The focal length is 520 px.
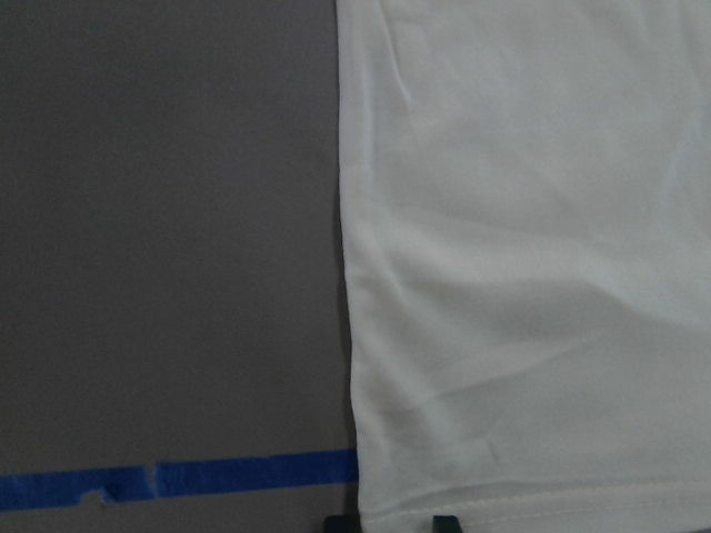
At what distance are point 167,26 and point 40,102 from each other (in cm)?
4.2

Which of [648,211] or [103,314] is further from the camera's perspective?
[648,211]

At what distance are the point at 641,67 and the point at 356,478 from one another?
0.165 meters

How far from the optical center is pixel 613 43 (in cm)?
17.2

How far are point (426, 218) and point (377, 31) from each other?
0.059m

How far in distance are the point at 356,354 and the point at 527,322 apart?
0.057m

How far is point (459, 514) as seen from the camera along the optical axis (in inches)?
6.51

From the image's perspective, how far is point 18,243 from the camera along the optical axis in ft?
0.474

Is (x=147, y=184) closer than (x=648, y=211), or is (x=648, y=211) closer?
(x=147, y=184)

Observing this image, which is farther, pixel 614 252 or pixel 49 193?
pixel 614 252

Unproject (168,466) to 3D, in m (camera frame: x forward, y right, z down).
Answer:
(0.152, -0.055, 0.058)

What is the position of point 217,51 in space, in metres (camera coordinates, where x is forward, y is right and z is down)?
(0.151, -0.041, -0.064)

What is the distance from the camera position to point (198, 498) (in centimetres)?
15.4

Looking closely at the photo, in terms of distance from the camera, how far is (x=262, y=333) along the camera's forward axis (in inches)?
6.10

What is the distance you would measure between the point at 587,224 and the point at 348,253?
0.081 meters

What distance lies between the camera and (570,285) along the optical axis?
17.0 cm

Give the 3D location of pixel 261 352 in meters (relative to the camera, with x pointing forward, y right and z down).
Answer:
(0.155, -0.028, 0.025)

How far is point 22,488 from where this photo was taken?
0.146 m

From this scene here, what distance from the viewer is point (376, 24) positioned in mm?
158

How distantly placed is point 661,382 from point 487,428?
6.4 centimetres

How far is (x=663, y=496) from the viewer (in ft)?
0.580
